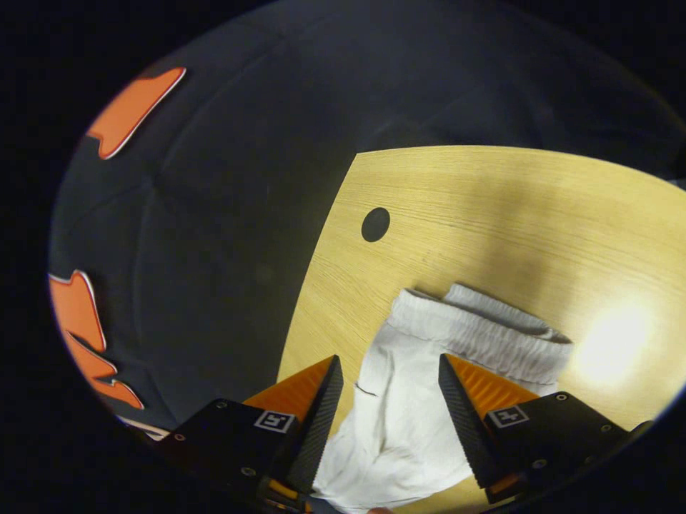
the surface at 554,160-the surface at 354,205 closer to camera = the surface at 554,160
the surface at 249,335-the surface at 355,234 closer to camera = the surface at 355,234
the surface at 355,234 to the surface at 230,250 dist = 9 inches
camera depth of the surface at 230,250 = 14 inches
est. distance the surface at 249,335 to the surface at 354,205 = 15 inches
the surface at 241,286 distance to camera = 16 inches
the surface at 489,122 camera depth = 15 inches
